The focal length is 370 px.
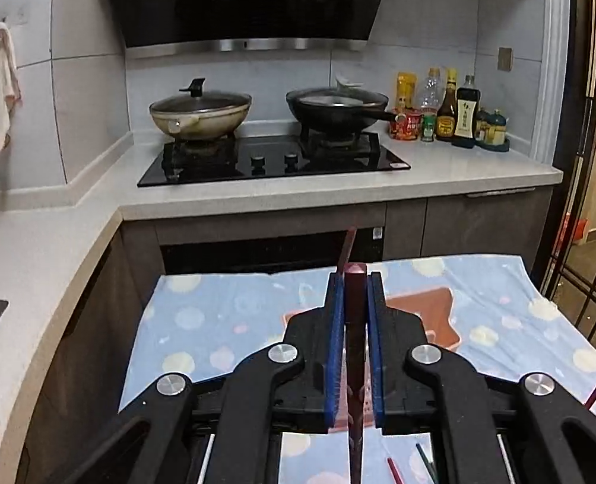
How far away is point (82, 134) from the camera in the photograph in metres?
0.846

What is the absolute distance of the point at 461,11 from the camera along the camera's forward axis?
1.190 meters

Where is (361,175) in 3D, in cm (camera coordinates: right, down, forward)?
(16.6, -17.5, 94.1)

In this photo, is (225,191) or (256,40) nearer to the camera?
(225,191)

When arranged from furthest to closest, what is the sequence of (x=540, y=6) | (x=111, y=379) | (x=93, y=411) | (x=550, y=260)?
(x=550, y=260)
(x=540, y=6)
(x=111, y=379)
(x=93, y=411)

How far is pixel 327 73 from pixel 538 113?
79.2 cm

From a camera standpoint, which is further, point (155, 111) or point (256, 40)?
point (256, 40)

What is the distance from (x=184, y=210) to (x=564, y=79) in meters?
1.195

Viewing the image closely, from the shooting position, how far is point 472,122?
1.132 metres

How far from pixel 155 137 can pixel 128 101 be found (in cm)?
17.9

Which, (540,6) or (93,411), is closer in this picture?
(93,411)

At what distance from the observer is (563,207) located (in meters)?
1.028

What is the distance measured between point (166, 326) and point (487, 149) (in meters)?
1.188

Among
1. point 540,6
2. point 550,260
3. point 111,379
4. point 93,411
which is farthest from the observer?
point 550,260

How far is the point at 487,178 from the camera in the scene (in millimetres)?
922

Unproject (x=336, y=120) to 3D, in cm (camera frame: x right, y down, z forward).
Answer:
(10.7, -34.7, 100.0)

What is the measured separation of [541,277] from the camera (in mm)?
1184

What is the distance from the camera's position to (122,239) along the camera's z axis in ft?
2.772

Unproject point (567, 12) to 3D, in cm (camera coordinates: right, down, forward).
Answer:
(84.0, -70.9, 75.0)

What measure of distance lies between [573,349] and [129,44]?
57.50 inches

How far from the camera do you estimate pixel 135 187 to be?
2.907 ft

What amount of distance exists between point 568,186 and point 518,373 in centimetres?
92.4

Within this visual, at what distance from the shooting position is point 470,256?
665 mm
